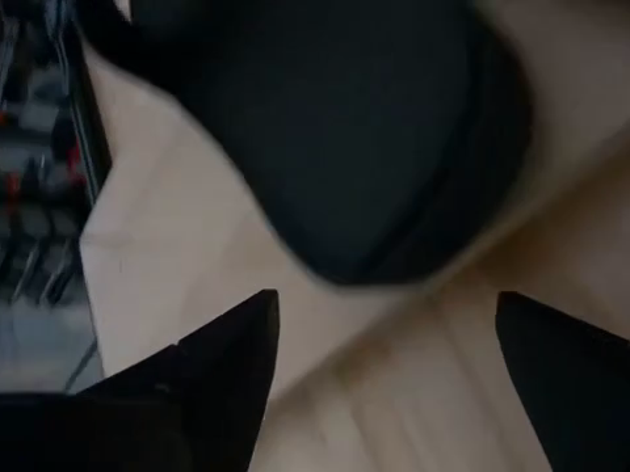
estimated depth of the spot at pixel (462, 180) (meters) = 0.085
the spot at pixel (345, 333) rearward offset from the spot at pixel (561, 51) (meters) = 0.050
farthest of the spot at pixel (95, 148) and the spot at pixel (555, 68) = spot at pixel (95, 148)
